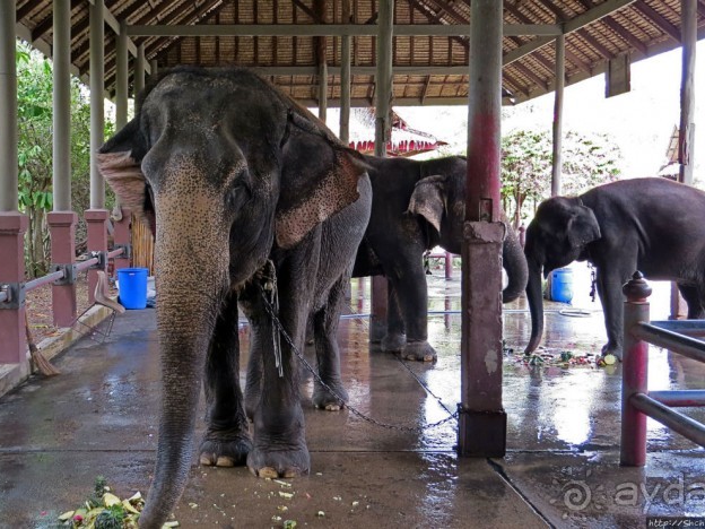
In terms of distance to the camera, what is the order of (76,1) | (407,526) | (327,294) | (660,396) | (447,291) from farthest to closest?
(447,291)
(76,1)
(327,294)
(660,396)
(407,526)

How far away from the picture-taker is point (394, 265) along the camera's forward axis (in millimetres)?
7355

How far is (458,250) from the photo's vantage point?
733 cm

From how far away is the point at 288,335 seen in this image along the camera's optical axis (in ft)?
13.1

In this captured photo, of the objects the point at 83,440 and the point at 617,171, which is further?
the point at 617,171

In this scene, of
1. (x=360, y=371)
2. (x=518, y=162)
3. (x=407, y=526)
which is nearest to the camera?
(x=407, y=526)

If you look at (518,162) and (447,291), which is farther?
(518,162)

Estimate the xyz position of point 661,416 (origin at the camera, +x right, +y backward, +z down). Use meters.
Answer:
(1.49, -3.68, 0.74)

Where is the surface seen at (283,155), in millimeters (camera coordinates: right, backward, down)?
(-339, -3596, -531)

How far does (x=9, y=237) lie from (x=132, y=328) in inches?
116

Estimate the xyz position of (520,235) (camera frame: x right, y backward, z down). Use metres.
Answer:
(2.96, -13.31, -0.51)

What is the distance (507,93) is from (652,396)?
50.3 ft

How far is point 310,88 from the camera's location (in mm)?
19109

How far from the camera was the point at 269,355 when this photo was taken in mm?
4024

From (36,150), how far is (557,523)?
1208 centimetres

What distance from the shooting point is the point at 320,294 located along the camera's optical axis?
4.95 m

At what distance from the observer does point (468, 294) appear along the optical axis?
426 centimetres

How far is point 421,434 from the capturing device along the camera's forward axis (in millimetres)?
4711

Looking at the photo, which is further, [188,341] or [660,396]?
[660,396]

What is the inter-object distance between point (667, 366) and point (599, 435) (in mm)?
2612

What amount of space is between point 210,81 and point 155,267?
0.97 m

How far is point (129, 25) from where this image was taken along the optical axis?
12.6 metres

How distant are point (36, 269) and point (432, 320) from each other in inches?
322
